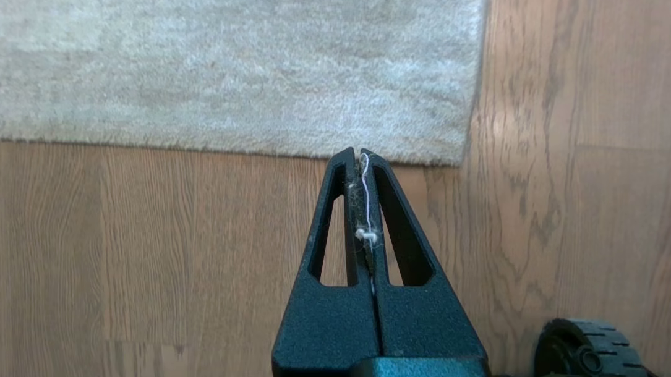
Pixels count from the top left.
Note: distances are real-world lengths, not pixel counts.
The distance of pixel (553,61) from pixel (477,142) is about 6 in.
The segment joining pixel (565,235) and pixel (62,67) has a length of 28 in.
Pixel (61,25) and pixel (634,153) are 31 in apart.
The estimated depth of pixel (61,25) from the camera is 20 in.
Looking through the camera, pixel (62,67) is about 20 in away.
The distance from the camera to pixel (634,153) comes out to 22 in.
